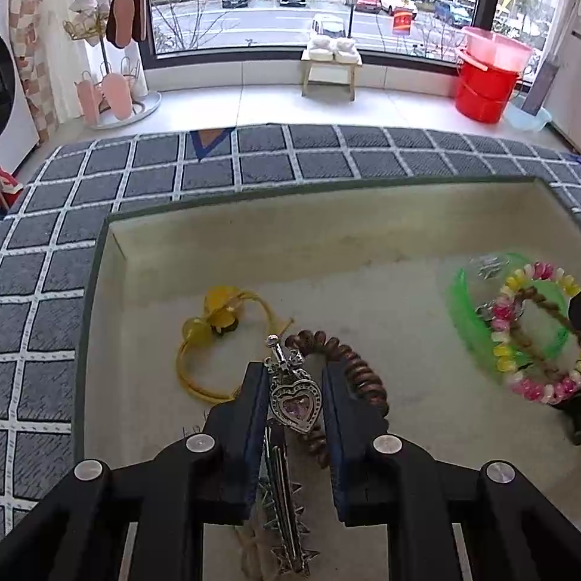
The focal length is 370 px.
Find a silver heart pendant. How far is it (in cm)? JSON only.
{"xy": [297, 405], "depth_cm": 13.0}
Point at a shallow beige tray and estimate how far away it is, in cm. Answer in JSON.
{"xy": [363, 262], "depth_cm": 20.0}
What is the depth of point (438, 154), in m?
0.285
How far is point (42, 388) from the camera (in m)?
0.146
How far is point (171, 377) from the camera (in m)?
0.154
